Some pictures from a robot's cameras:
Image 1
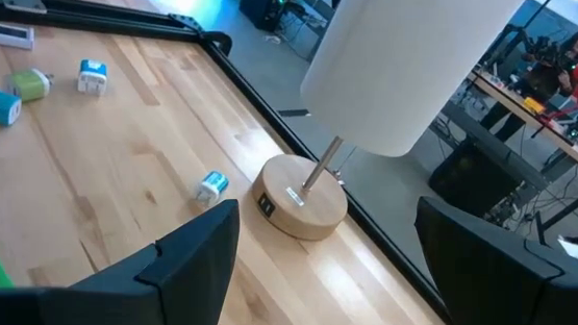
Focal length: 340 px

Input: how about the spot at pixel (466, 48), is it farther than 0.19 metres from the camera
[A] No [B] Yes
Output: B
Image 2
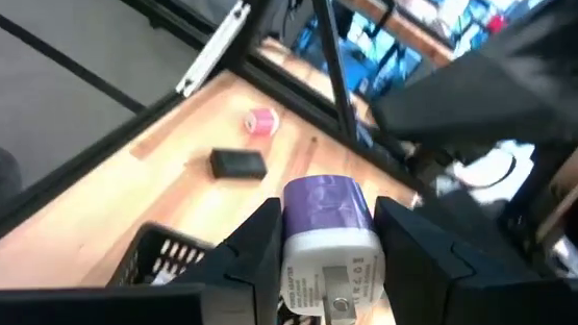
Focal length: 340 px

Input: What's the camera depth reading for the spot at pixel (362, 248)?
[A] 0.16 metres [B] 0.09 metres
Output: B
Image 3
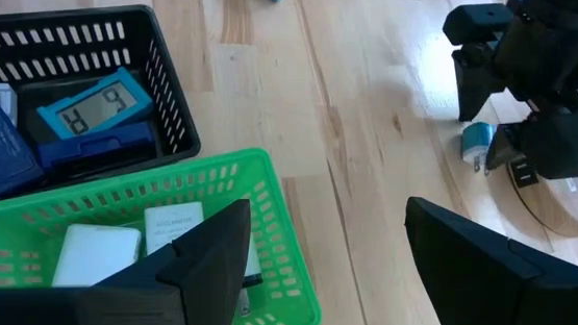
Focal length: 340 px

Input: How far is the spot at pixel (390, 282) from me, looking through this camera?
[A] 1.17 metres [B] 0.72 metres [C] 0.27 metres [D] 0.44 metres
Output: C
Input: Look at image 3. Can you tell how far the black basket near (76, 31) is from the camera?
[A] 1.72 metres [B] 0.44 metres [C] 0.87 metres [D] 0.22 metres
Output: D
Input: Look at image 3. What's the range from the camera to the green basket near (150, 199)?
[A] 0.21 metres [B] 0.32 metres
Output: A
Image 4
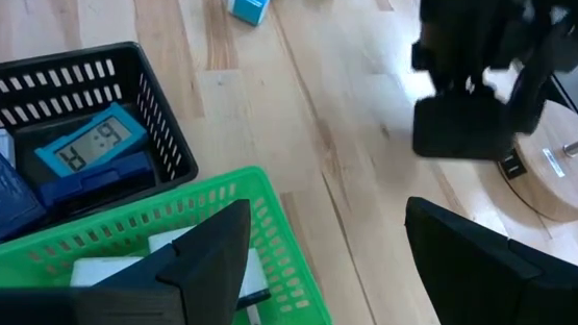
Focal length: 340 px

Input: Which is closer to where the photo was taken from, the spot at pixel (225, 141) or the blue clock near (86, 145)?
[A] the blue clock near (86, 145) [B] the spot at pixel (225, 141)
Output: A
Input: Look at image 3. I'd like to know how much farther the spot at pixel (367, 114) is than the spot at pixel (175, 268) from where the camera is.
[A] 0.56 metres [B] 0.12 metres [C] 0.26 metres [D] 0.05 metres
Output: C
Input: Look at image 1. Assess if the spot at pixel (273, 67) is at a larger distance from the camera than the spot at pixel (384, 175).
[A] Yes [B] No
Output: A
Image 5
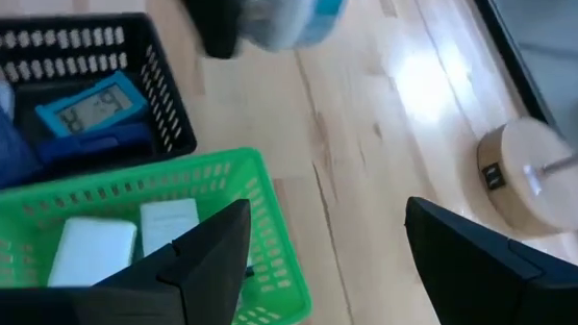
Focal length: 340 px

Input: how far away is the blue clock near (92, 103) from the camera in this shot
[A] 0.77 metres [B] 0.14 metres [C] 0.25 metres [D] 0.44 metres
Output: C
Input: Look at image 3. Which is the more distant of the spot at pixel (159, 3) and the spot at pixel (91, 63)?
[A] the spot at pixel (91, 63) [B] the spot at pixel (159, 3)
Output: B
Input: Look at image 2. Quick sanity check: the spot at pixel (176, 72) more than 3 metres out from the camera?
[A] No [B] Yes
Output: A
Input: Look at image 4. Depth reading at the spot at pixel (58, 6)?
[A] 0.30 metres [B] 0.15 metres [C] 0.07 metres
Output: A
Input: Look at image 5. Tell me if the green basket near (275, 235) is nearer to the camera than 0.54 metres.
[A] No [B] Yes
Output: B
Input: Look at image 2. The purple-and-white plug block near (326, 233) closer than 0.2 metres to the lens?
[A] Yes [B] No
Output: A
